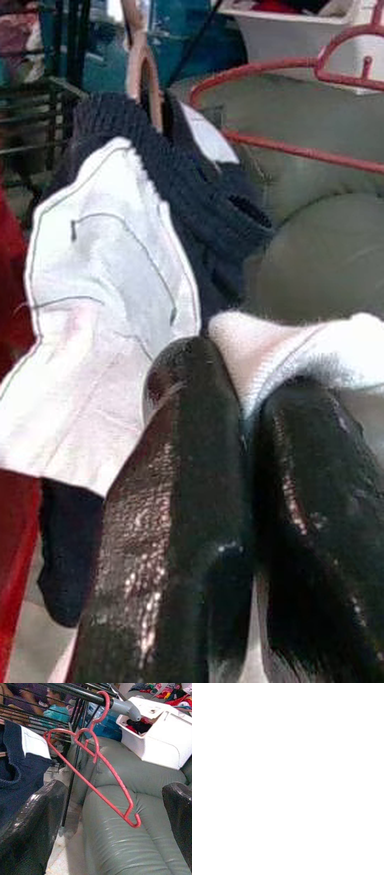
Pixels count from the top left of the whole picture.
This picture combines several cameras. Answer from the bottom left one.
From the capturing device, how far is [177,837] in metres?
0.086

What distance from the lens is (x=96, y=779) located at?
806mm

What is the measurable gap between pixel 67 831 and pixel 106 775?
1.438ft

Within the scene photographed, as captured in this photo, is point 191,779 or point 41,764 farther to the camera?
point 191,779

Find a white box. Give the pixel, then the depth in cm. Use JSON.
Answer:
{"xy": [165, 734], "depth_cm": 81.5}

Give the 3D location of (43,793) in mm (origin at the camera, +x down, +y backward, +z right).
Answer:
(7, -78, -25)

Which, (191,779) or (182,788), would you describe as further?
(191,779)

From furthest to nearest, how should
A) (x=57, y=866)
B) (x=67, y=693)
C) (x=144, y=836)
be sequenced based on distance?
(x=57, y=866)
(x=144, y=836)
(x=67, y=693)

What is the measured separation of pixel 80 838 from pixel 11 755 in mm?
753

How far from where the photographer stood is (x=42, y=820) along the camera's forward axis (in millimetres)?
69

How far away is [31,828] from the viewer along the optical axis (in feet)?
0.206

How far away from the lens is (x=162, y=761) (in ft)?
2.971

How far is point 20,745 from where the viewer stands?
0.342 metres

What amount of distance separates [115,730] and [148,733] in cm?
28.5

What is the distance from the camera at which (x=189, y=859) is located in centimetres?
7.5

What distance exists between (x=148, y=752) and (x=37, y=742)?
2.064 ft

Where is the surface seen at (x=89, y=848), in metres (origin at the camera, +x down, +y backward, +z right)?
(0.292, -0.689, -0.028)

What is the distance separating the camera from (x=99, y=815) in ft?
2.250
